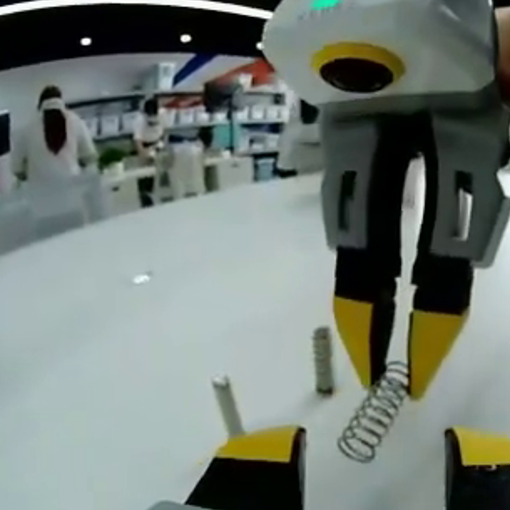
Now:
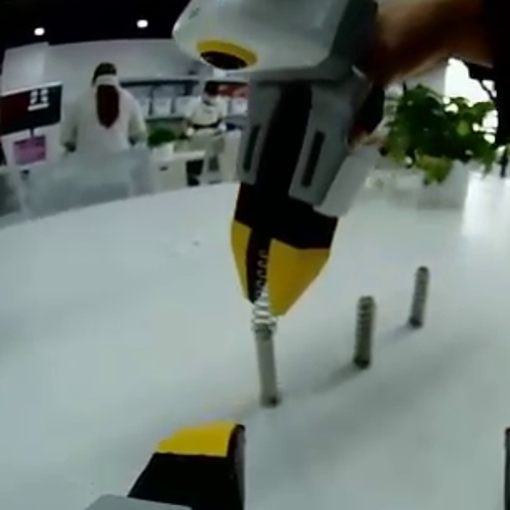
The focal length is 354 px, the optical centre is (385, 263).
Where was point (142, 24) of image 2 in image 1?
[86, 42]
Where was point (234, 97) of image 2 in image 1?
[182, 108]
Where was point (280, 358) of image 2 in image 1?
[246, 389]
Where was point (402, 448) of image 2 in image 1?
[377, 471]
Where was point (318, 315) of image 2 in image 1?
[279, 337]
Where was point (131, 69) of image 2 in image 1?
[76, 90]
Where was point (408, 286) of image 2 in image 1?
hidden
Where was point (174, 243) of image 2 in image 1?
[131, 272]
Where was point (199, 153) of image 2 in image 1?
[149, 169]
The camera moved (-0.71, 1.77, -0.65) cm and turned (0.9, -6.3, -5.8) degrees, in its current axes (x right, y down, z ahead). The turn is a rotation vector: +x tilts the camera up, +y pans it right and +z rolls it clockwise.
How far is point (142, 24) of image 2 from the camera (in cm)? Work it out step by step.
Same point in image 1: (86, 42)
Lens distortion: too large to triangulate
Depth by eye ≈ 309.7 cm
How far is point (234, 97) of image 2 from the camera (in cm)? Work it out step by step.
Same point in image 1: (182, 108)
Lens distortion: too large to triangulate
Depth by eye ≈ 403.7 cm
